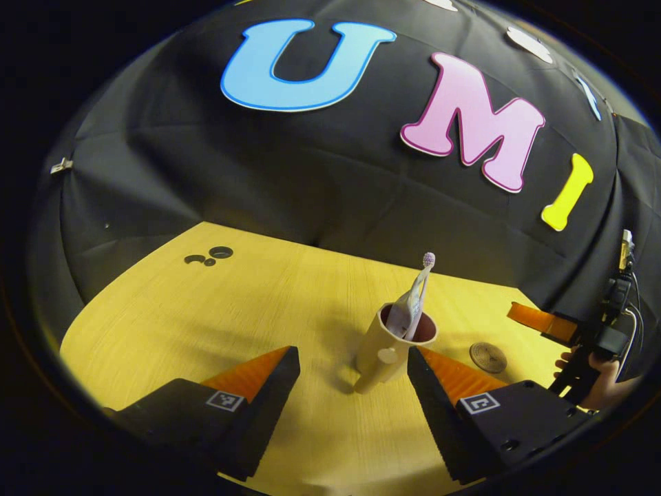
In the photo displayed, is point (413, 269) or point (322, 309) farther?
point (413, 269)

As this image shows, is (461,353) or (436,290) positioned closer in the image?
(461,353)

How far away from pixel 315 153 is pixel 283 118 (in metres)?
0.10

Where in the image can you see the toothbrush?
(423, 286)

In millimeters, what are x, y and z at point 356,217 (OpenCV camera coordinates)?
(57, -78, 485)

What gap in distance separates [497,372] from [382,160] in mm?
506

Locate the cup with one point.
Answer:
[389, 347]

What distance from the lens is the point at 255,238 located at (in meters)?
0.52

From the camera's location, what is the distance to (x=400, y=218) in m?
0.48

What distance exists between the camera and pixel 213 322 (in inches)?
10.35

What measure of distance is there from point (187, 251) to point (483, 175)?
0.67m

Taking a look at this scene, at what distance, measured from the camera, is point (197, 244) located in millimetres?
433

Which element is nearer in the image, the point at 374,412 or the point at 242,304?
the point at 374,412

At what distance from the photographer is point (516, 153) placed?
0.33m

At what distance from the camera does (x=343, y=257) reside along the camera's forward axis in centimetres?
54.4

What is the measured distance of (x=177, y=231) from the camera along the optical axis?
1.672ft

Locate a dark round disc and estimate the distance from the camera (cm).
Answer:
(488,357), 28.1 cm

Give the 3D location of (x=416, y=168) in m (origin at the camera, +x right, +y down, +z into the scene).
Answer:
(0.169, -0.185, 0.395)

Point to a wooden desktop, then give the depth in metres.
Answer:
[248, 324], 0.281 metres

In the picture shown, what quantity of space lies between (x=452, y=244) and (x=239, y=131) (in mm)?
581

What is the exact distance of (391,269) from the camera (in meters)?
0.54

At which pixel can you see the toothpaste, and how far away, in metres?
(404, 312), 0.214 metres
